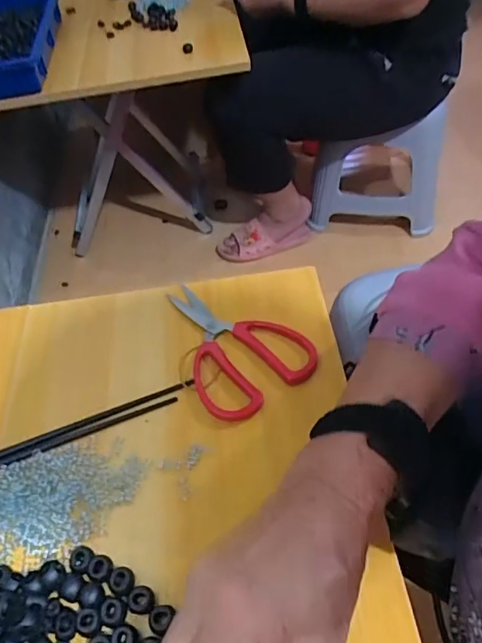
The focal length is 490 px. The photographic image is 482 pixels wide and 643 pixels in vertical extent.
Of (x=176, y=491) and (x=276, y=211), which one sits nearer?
(x=176, y=491)

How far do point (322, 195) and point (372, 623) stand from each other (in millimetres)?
1078

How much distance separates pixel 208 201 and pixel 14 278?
1.919ft

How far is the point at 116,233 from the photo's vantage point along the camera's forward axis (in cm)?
135.3

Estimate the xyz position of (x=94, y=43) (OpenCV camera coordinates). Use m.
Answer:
(-0.295, -0.556, 0.990)

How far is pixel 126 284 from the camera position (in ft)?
4.41

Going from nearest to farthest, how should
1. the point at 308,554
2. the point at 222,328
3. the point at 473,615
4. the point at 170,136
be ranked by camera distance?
the point at 308,554
the point at 473,615
the point at 222,328
the point at 170,136

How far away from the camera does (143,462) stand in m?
0.39

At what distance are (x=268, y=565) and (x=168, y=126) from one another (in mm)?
1355

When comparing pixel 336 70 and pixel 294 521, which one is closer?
pixel 294 521

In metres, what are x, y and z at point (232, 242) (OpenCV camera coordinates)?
(-0.024, -0.207, 1.304)

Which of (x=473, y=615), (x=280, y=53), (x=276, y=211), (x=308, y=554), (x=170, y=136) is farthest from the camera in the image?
(x=170, y=136)

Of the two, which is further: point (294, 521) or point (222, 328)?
point (222, 328)

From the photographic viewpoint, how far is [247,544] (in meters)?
0.24

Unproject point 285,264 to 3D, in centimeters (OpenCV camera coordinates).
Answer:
(11.3, -14.6, 130.0)

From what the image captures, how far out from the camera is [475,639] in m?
0.34

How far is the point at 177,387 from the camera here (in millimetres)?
430

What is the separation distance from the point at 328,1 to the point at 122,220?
0.75 meters

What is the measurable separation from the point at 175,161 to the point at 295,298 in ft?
3.76

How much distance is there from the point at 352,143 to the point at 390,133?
0.09m

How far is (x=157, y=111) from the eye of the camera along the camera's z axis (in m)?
1.33

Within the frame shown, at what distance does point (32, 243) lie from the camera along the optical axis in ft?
4.46

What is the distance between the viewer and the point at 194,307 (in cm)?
49.6
